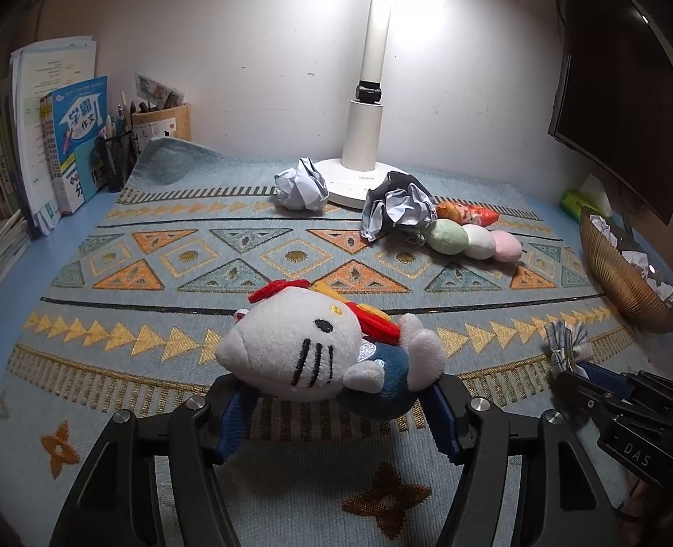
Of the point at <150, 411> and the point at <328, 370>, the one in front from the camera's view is the point at <328, 370>.
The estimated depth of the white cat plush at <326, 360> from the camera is 8.4 centimeters.
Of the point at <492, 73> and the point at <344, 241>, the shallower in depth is the point at <344, 241>.
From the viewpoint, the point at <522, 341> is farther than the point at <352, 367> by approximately 9.0 centimeters.
